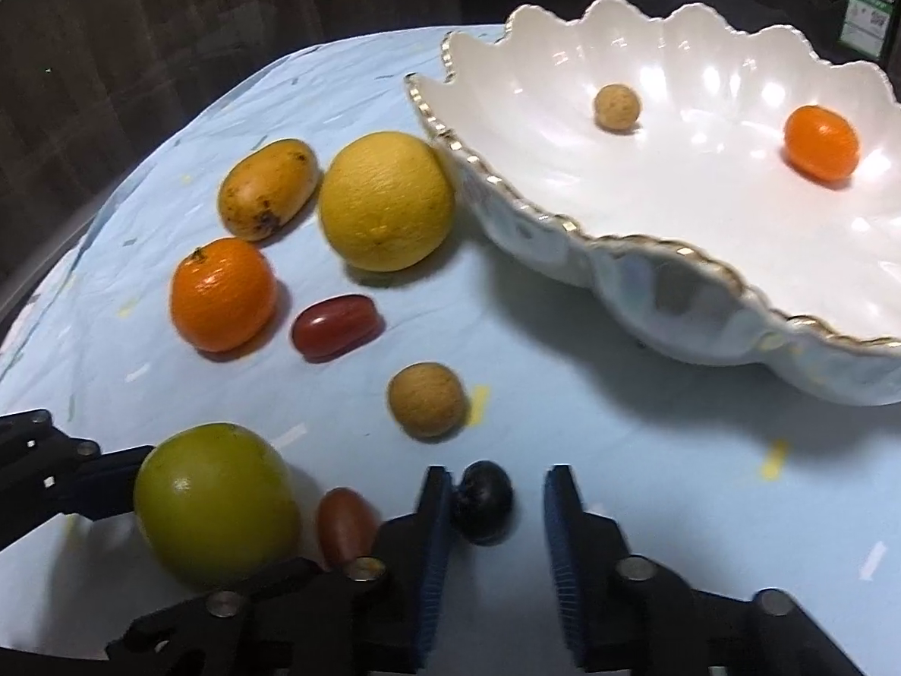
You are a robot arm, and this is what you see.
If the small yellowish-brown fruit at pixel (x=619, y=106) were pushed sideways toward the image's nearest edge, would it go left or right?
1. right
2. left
1.
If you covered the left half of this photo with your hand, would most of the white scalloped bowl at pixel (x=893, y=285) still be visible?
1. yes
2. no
1.
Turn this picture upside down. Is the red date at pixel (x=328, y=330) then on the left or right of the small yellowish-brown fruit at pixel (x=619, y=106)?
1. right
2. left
1.
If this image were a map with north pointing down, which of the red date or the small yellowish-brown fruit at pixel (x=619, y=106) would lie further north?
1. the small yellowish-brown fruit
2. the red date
2.
